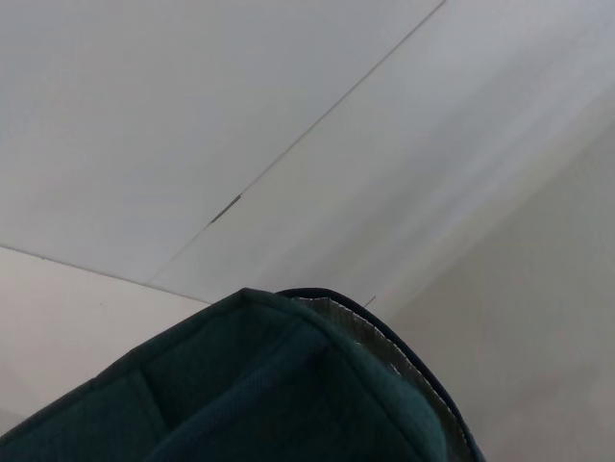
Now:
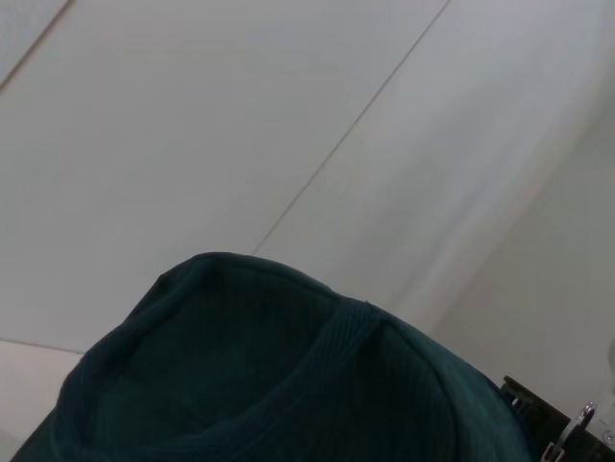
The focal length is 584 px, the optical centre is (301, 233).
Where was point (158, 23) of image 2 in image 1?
out of view
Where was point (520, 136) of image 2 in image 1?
[568, 96]
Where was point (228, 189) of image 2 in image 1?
[233, 100]
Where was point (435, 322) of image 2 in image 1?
[434, 278]
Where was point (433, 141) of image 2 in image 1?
[476, 86]
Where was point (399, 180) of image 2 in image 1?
[429, 123]
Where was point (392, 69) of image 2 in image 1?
out of view
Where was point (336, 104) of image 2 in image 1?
[377, 20]
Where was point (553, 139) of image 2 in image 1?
[601, 106]
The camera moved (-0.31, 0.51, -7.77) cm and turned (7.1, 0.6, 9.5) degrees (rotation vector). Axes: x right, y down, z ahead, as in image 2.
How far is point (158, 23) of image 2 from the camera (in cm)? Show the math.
Match in image 1: out of view, so can't triangulate
Estimated depth ≈ 42.3 cm
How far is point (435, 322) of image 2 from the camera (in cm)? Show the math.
Match in image 1: (434, 278)
Lens distortion: small
With the camera's turn undone = (434, 278) rotated by (-7.1, -0.6, -9.5) degrees = (441, 329)
Disparity in y = 329 - 322 = 7 px, too small to triangulate
Estimated depth ≈ 164.7 cm
